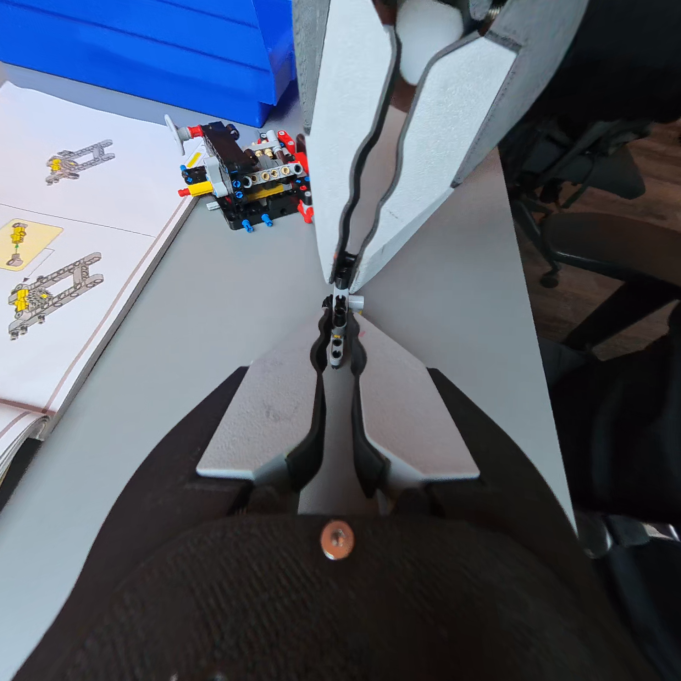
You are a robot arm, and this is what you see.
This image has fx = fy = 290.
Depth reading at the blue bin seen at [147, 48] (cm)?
24.8 cm
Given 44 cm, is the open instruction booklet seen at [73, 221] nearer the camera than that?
Yes
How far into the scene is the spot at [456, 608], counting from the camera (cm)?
4.2 cm
